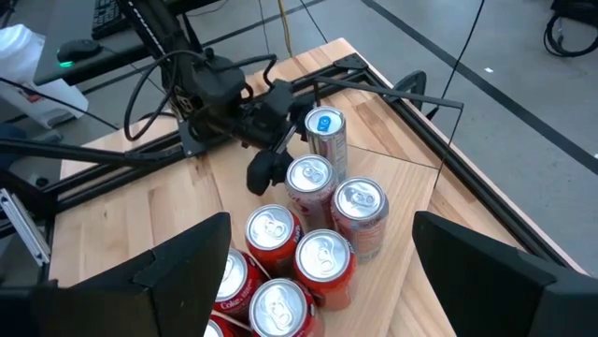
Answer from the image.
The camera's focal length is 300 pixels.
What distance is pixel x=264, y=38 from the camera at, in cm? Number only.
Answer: 238.8
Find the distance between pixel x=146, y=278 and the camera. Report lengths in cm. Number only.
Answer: 6.0
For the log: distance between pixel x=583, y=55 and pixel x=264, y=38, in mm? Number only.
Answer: 2047
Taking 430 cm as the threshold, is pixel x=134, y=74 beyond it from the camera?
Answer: no
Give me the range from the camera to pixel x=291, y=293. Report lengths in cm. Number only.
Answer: 28.6
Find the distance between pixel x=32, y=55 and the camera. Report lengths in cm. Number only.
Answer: 185.0
